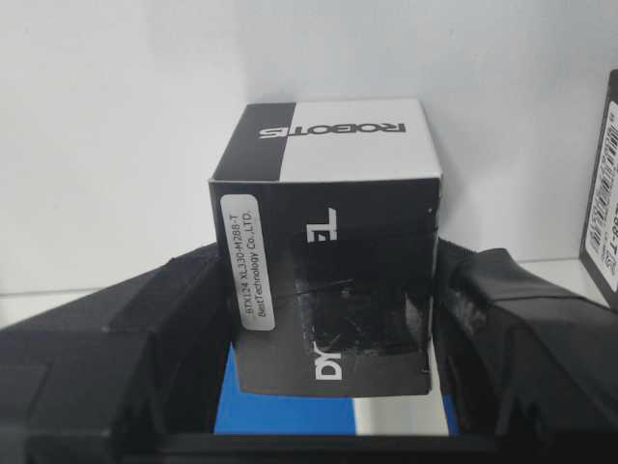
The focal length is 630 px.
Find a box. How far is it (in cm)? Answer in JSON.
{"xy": [324, 188], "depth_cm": 12.3}
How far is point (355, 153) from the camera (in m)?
0.135
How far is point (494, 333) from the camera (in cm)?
9.4
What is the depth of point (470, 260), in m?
0.125
